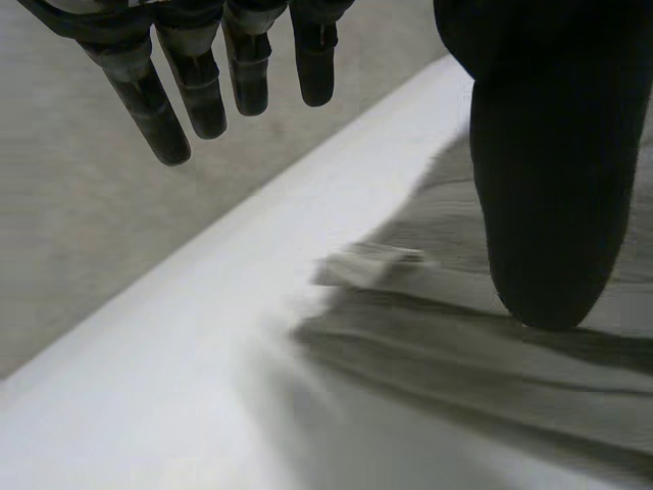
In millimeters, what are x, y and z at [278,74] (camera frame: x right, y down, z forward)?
(-92, -325, 743)

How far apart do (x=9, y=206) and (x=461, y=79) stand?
2.427 ft

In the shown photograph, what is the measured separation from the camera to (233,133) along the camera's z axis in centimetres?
71.4

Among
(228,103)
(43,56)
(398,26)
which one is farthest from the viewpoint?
(398,26)

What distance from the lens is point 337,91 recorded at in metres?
0.81

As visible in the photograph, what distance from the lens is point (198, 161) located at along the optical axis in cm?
69.0

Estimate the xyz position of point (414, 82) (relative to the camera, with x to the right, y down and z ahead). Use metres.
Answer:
(0.185, -0.353, 0.848)

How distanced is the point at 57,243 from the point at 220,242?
24.7cm

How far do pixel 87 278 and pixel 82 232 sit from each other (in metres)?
0.07

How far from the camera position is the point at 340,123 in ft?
2.69

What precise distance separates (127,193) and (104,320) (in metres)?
0.20

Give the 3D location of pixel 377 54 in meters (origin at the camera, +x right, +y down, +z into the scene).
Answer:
(0.105, -0.413, 0.848)

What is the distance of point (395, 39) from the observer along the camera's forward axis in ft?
2.84

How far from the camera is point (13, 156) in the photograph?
561 millimetres

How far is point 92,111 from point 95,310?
309 mm

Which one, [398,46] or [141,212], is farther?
[398,46]

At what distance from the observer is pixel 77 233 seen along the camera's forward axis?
610 millimetres

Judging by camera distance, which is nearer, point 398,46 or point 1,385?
point 1,385

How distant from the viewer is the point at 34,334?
597 millimetres

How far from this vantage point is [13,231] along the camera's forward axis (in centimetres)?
57.1

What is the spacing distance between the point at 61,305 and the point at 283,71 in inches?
21.58

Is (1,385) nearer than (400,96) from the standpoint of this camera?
Yes

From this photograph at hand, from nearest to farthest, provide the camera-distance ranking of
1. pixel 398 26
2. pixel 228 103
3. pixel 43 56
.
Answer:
pixel 43 56, pixel 228 103, pixel 398 26
